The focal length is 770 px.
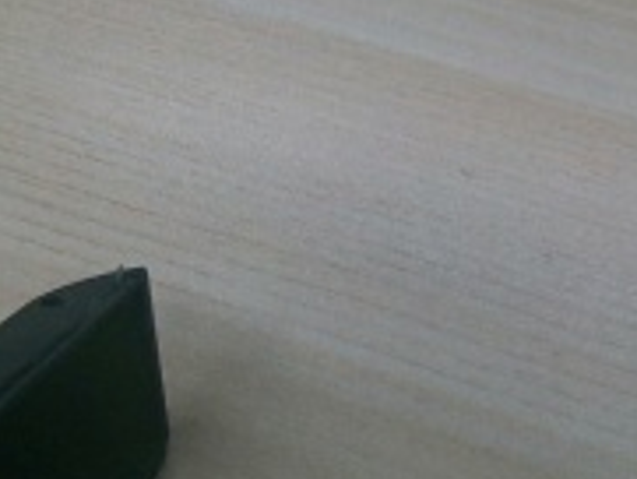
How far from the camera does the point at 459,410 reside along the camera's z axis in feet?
0.312

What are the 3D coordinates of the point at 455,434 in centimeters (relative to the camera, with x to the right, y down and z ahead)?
(1.7, 2.4, 9.4)

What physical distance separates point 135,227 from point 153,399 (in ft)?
0.124

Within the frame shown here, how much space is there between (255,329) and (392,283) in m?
0.019

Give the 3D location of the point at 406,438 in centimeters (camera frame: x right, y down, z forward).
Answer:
(1.1, 2.5, 9.5)

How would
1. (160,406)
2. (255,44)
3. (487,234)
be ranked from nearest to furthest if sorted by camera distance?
1. (160,406)
2. (487,234)
3. (255,44)

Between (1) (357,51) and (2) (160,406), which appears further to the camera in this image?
(1) (357,51)

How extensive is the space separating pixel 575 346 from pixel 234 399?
0.146 feet

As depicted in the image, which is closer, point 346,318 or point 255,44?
point 346,318

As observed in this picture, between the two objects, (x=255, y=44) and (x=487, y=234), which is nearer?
(x=487, y=234)

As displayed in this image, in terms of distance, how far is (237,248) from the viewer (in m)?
0.111

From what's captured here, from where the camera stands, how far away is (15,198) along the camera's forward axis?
0.398 ft

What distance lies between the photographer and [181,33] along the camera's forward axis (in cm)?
13.2

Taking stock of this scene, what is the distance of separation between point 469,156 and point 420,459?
0.147ft

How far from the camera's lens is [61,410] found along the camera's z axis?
7.0 cm

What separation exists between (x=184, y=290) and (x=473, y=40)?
2.35 inches

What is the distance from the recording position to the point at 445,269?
0.343 ft

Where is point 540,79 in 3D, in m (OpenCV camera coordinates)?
(0.035, -0.025, 0.117)

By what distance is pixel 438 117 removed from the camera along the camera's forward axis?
4.58 inches

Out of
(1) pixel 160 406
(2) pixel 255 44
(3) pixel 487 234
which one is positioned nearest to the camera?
(1) pixel 160 406

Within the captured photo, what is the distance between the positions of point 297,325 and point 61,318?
36 mm

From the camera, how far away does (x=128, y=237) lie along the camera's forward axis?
0.115 metres

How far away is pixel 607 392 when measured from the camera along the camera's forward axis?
0.093 m
